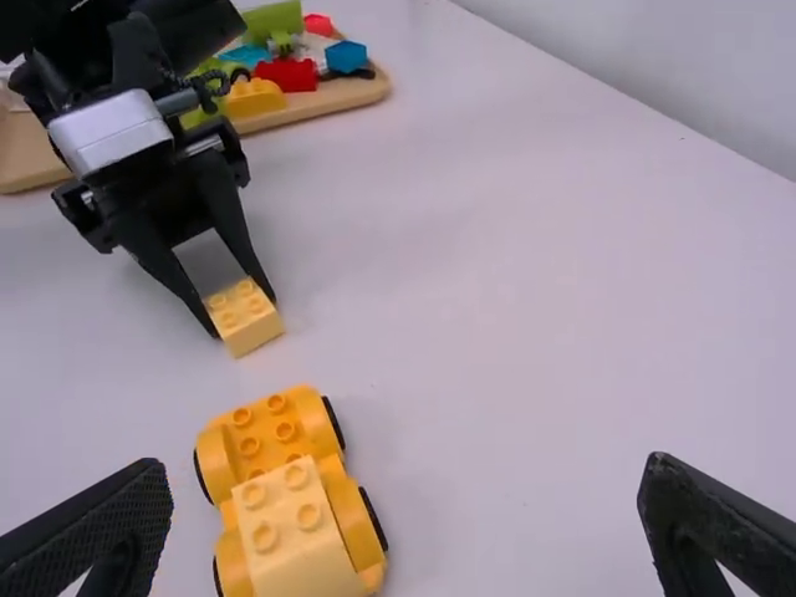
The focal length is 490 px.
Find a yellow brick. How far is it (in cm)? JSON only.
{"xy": [294, 547], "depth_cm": 16.5}
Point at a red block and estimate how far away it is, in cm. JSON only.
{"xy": [294, 75], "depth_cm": 49.4}
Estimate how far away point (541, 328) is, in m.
0.273
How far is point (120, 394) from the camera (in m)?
0.259
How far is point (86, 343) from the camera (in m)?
0.286
